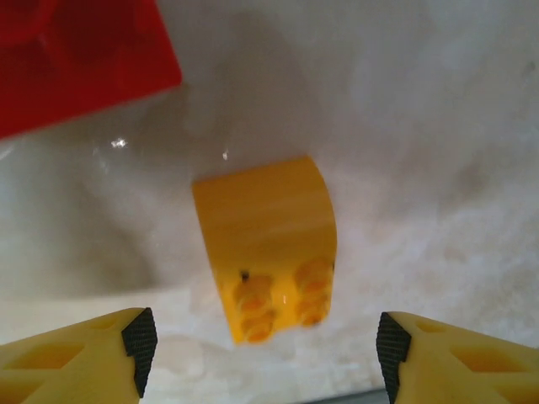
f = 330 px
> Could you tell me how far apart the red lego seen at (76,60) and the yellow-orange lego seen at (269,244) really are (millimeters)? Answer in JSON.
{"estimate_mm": 53}
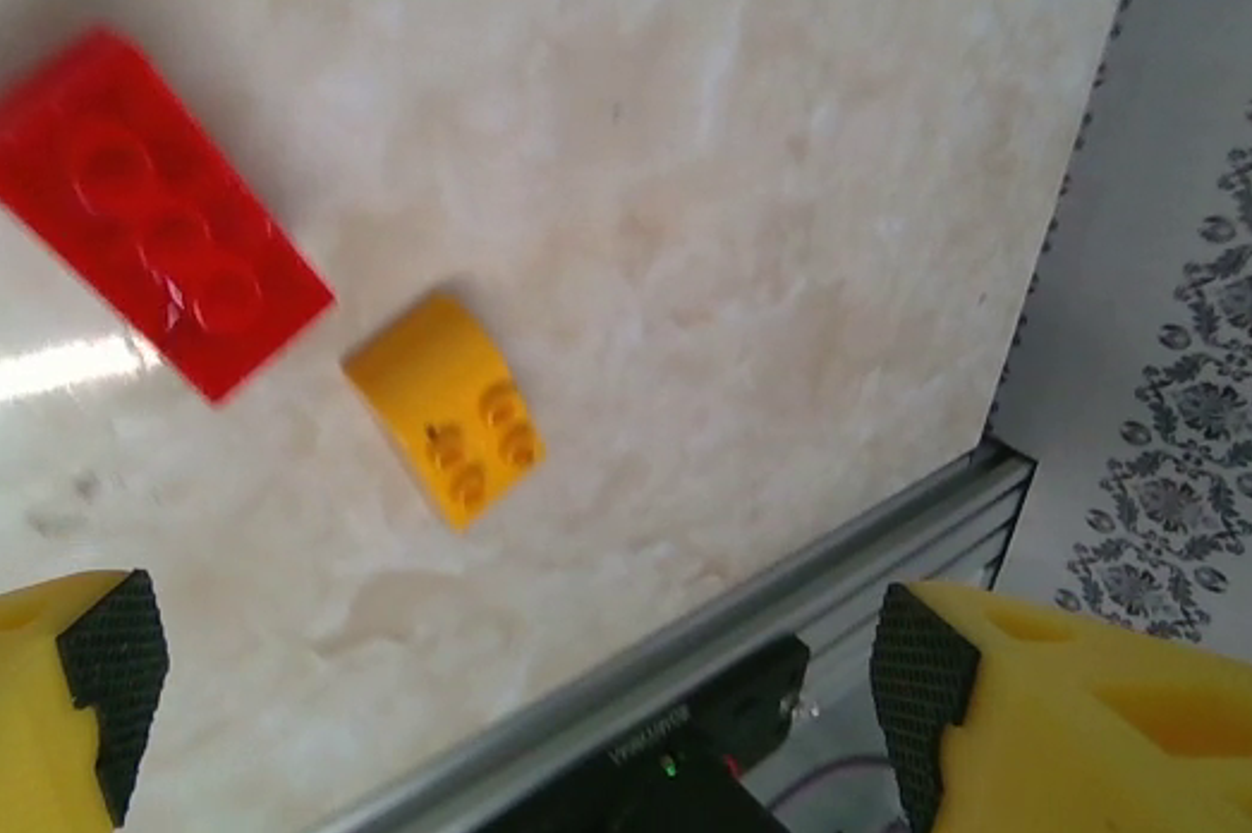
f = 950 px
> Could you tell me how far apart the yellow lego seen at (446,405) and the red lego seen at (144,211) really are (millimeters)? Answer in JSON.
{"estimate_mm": 89}
